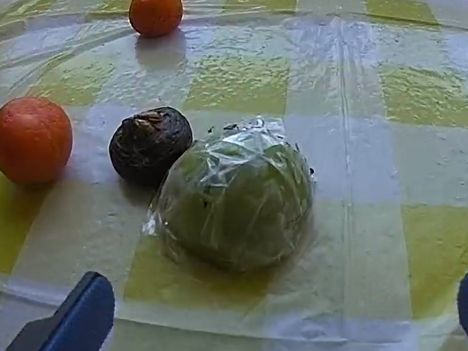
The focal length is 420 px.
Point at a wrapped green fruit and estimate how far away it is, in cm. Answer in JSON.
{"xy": [237, 206], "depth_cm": 14.9}
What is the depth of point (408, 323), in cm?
14.7
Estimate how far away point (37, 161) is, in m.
0.170
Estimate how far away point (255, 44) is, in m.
0.274
